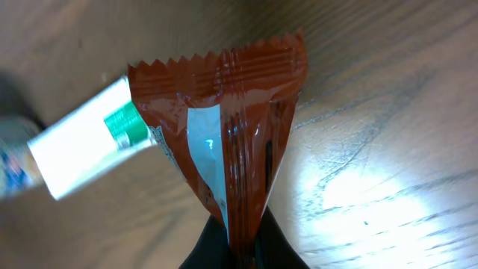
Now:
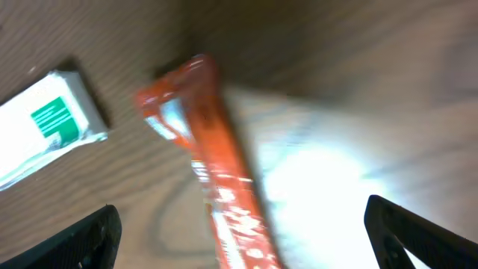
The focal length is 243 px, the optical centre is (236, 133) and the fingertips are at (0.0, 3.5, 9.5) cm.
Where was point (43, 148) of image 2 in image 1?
[114, 148]
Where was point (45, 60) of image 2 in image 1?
[115, 67]
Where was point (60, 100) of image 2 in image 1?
[129, 103]
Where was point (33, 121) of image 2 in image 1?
[105, 124]
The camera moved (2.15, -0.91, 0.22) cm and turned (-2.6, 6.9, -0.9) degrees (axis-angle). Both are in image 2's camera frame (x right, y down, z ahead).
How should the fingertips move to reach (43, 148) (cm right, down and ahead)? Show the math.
In image 1: (114, 148)
Lens distortion: small
With the camera's turn undone = (114, 148) rotated by (2.6, -6.9, 0.9) degrees = (75, 135)
Parallax in x = 75 - 43 = 32 px
Pixels from centre = 75 - 236 = -161 px
Depth = (focal length * move right - pixels from centre * move ahead) / parallax = (243 * 2.15 - (-161) * 0.22) / 32 = (522.45 - (-35.42)) / 32 = 557.87 / 32 = 17.4 cm
Right of the camera: about -14.0 cm
Down from the camera: about 1.1 cm
Offset = (right, down, depth) - fingertips = (-14.0, 1.1, 17.4) - (0.0, 3.5, 9.5) = (-14.0, -2.4, 7.9) cm
Would the fingertips close on that exact spot? no
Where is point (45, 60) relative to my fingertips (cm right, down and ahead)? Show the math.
In image 1: (115, 67)
Lens distortion: small
With the camera's turn undone = (115, 67) rotated by (2.6, -6.9, 0.9) degrees = (75, 47)
Parallax in x = 75 - 45 = 30 px
Pixels from centre = 75 - 236 = -161 px
Depth = (focal length * move right - pixels from centre * move ahead) / parallax = (243 * 2.15 - (-161) * 0.22) / 30 = (522.45 - (-35.42)) / 30 = 557.87 / 30 = 18.6 cm
Right of the camera: about -14.9 cm
Down from the camera: about -5.7 cm
Offset = (right, down, depth) - fingertips = (-14.9, -5.7, 18.6) - (0.0, 3.5, 9.5) = (-14.9, -9.2, 9.1) cm
Would the fingertips close on that exact spot? no
